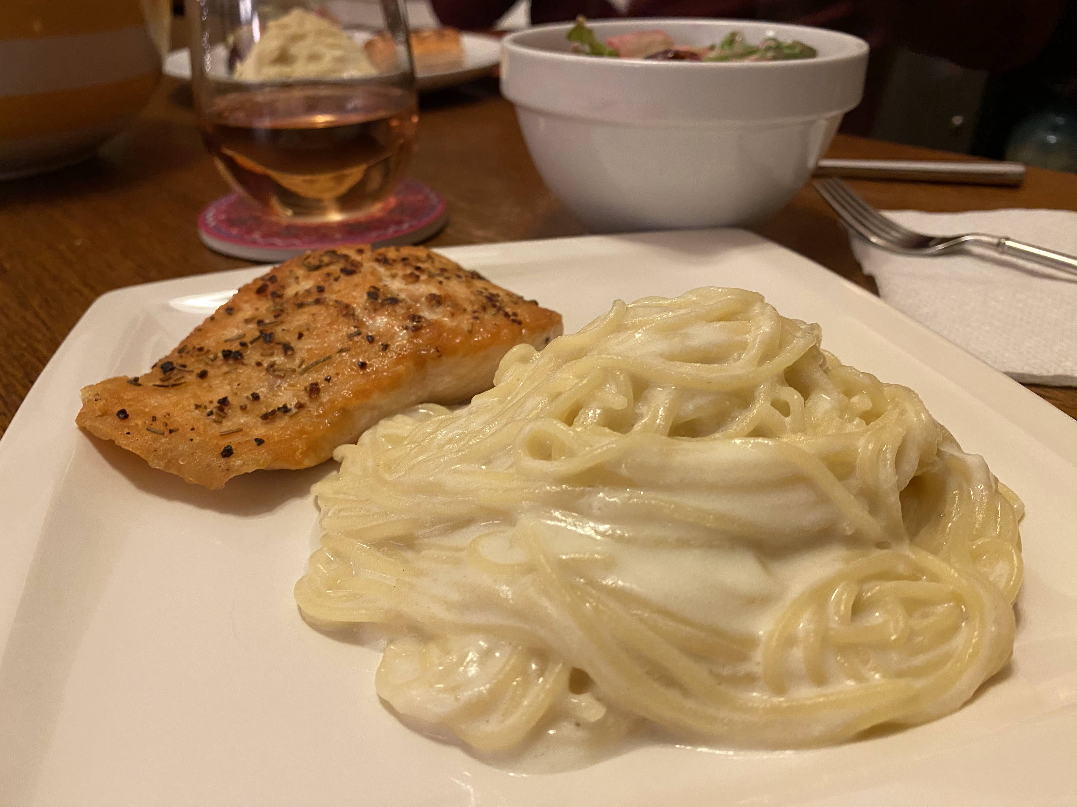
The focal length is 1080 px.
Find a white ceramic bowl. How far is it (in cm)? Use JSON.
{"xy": [679, 123], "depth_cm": 39.4}
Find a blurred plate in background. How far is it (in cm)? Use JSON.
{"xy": [468, 70], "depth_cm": 68.1}
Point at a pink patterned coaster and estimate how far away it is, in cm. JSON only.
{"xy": [297, 238], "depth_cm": 45.6}
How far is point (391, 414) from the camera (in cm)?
32.6
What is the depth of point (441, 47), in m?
0.715
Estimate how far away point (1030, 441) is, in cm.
29.4
